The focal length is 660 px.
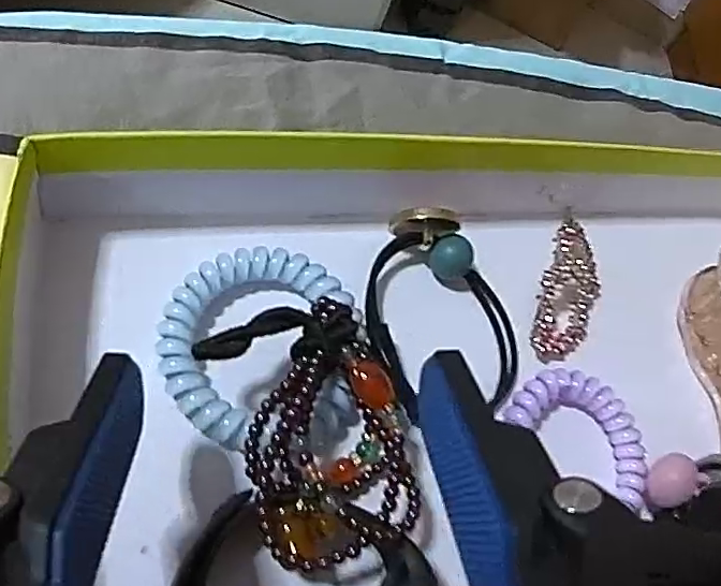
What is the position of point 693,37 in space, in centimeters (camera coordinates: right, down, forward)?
(70.3, -49.2, 116.1)

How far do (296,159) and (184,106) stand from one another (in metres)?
0.053

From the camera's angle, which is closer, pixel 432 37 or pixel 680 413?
pixel 680 413

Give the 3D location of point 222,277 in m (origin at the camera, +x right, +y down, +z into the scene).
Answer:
(-0.035, -0.004, 0.167)

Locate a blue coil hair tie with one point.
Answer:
(224, 317)

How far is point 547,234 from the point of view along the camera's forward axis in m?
0.213

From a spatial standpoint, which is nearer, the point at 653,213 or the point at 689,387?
the point at 689,387

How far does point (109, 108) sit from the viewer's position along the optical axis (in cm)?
18.6

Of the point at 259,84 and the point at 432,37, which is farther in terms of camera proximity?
the point at 432,37

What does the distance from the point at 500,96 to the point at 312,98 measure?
0.253 ft

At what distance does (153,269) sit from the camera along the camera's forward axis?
166 mm

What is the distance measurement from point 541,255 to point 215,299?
105 millimetres

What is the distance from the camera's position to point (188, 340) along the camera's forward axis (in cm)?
15.5

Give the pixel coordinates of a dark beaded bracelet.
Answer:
(326, 451)

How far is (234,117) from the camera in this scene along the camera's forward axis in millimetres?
198

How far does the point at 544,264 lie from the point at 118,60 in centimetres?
15.4

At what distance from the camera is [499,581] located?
0.078 m

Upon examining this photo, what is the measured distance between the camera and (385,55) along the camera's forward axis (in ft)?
0.760

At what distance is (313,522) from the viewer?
0.134m
